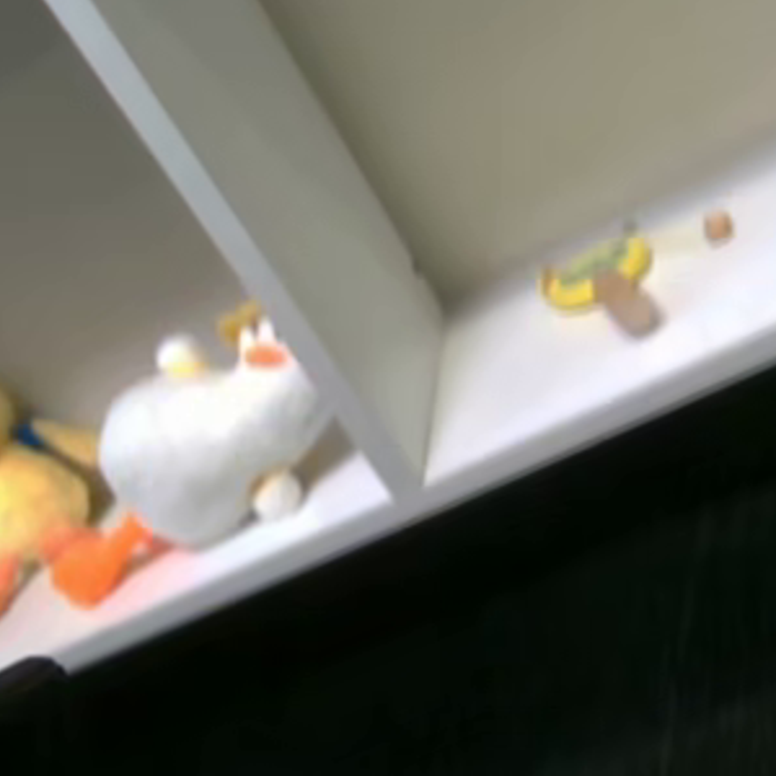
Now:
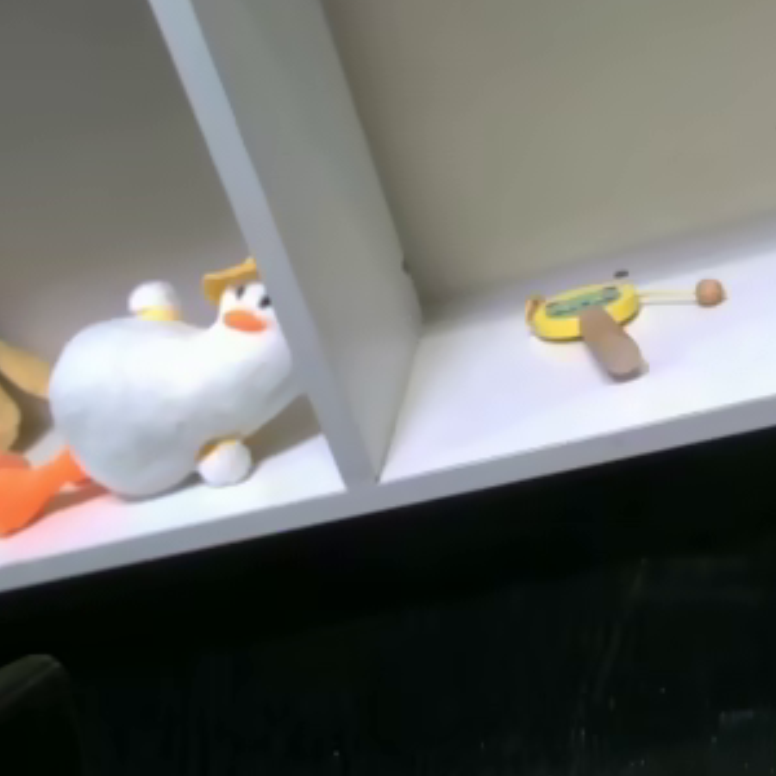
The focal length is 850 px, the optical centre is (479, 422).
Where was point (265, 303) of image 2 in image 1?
[277, 338]
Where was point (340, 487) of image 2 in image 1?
[386, 497]
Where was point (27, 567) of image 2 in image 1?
[118, 632]
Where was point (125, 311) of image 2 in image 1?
[155, 370]
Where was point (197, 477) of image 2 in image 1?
[254, 515]
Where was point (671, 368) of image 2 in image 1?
[690, 313]
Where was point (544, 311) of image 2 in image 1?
[558, 282]
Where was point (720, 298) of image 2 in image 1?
[729, 230]
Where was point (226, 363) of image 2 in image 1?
[255, 401]
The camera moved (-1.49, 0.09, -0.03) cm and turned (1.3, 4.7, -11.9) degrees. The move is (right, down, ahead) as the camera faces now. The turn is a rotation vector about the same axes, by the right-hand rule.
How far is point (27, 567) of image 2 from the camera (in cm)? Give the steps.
Match in image 1: (118, 632)
Lens distortion: small
Without the rotation = (118, 632) rotated by (-1.3, -4.7, 11.9) degrees = (-9, 571)
Shift in x = -9 - 27 = -36 px
Pixels from centre = -9 - 479 = -488 px
Depth = (focal length × move right - pixels from centre × move ahead) / shift = (850 × (-1.49) - (-488) × (-0.03)) / (-36) = (-1266.5 - 14.64) / (-36) = -1281.14 / (-36) = 35.6 cm
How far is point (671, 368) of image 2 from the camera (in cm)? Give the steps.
Match in image 1: (690, 313)
Lens distortion: small
Without the rotation = (690, 313) rotated by (-1.3, -4.7, 11.9) degrees = (633, 372)
Shift in x = 633 - 671 = -38 px
Pixels from centre = 633 - 479 = 154 px
Depth = (focal length × move right - pixels from centre × move ahead) / shift = (850 × (-1.49) - 154 × (-0.03)) / (-38) = (-1266.5 - (-4.62)) / (-38) = -1261.88 / (-38) = 33.2 cm
